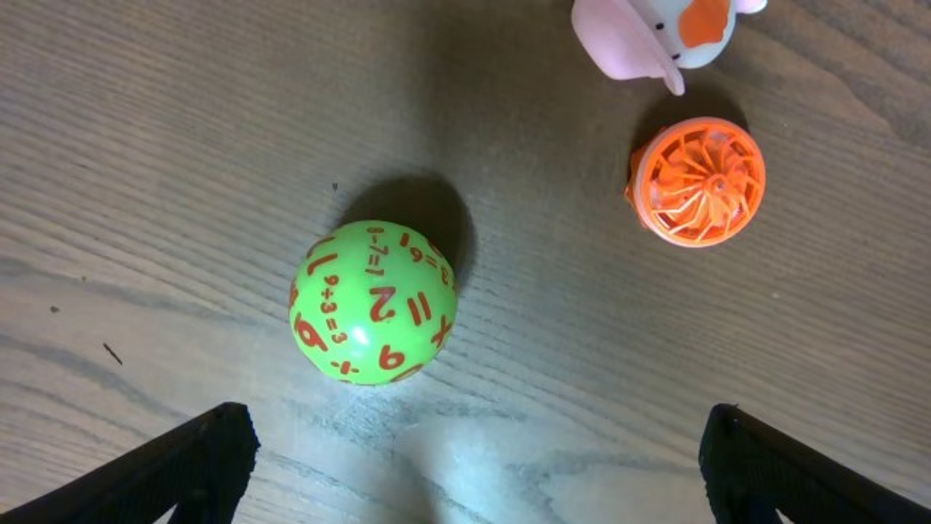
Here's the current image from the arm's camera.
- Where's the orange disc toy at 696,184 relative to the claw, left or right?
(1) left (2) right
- (2) right
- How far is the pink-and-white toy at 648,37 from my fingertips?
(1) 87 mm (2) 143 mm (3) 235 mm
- (2) 143 mm
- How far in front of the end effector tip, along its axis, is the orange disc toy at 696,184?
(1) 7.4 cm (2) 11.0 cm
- (2) 11.0 cm
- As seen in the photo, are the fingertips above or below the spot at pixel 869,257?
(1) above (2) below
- (2) below
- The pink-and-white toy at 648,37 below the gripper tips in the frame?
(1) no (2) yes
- (1) no
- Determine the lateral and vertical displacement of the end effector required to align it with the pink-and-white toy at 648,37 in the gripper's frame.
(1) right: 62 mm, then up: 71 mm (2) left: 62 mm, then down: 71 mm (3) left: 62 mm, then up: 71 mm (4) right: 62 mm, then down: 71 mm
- (1) right: 62 mm, then up: 71 mm
